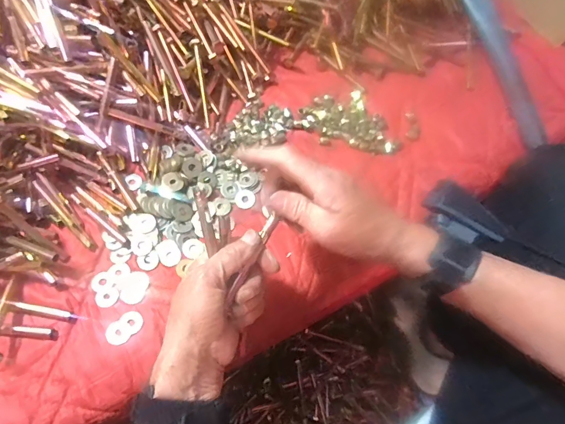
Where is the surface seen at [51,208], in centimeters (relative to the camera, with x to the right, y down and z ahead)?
(-24.5, -0.3, 40.2)

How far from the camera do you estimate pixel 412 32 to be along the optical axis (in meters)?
0.562

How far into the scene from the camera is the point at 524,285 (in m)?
0.309

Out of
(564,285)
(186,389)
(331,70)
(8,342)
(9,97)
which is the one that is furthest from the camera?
(331,70)

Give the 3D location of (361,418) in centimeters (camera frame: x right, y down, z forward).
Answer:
(14.2, 37.1, 67.6)

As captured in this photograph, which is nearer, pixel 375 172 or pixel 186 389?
pixel 186 389

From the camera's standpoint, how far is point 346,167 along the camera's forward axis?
471 mm

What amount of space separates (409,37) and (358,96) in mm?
121

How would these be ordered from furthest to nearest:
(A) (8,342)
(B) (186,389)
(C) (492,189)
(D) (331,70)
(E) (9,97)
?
(D) (331,70), (C) (492,189), (E) (9,97), (A) (8,342), (B) (186,389)

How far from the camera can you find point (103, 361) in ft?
1.151

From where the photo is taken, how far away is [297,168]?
308 mm

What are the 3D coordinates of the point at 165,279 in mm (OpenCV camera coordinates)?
(-122, 71, 393)

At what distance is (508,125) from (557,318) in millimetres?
276

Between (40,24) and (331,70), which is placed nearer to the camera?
(40,24)

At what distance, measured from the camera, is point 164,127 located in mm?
456

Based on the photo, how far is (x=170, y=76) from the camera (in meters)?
0.466

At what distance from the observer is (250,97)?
50.4cm

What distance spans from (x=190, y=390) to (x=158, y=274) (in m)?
0.148

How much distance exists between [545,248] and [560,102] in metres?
0.203

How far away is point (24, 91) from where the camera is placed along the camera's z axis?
408mm

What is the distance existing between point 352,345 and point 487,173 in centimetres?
39.6

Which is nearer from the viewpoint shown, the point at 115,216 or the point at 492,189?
the point at 115,216

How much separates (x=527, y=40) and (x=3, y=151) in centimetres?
66.9
